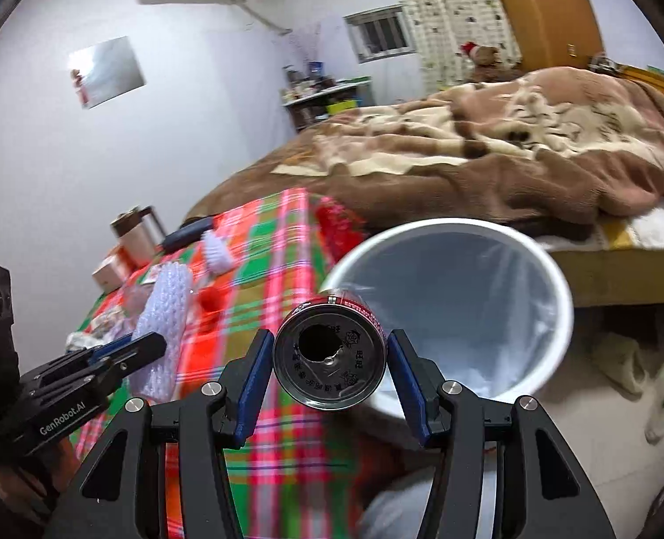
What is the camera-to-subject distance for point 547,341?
17.5 centimetres

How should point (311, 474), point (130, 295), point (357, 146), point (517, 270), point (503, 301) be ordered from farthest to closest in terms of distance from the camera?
point (357, 146) > point (130, 295) > point (503, 301) > point (517, 270) > point (311, 474)

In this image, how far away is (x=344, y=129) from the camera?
1.10 metres

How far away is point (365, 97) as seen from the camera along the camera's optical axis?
2011 millimetres

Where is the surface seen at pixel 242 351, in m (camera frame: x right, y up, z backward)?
(-0.090, -0.082, -0.255)

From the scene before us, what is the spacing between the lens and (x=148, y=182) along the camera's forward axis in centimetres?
111.4

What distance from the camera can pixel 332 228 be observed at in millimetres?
532

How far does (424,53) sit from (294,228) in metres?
2.33

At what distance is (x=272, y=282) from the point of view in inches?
12.92

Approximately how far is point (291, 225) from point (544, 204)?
0.46 m

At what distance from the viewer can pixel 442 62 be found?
5.498 feet

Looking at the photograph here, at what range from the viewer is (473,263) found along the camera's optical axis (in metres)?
0.30

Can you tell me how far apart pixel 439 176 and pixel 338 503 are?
558 mm

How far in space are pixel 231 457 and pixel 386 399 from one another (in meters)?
0.13

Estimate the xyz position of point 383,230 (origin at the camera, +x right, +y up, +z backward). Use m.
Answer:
(0.101, 0.077, -0.522)

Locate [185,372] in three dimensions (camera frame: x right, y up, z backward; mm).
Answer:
(-160, -113, -252)

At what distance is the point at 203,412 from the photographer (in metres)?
0.06

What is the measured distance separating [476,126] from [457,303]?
2.093 ft

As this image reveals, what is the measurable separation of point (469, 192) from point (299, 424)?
1.543 ft

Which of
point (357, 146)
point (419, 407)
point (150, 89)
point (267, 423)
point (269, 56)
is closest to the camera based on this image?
point (419, 407)

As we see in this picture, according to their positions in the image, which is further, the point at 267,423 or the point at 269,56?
the point at 269,56

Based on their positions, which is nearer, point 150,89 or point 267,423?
point 267,423

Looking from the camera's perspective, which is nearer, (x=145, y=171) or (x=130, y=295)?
(x=130, y=295)
